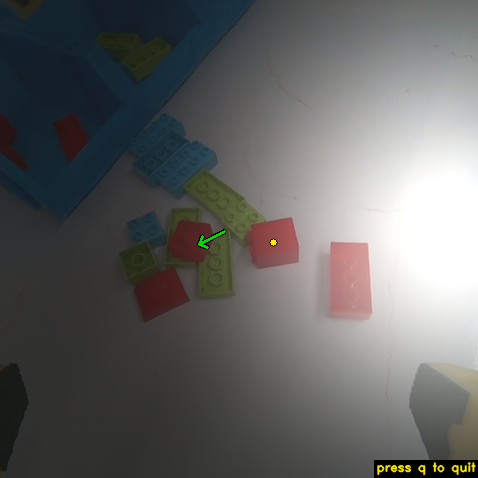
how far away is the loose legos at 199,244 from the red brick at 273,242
Approximately 6.6 centimeters.
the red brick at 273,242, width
Approximately 4.2 centimeters.
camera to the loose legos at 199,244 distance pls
Approximately 35.5 centimeters.
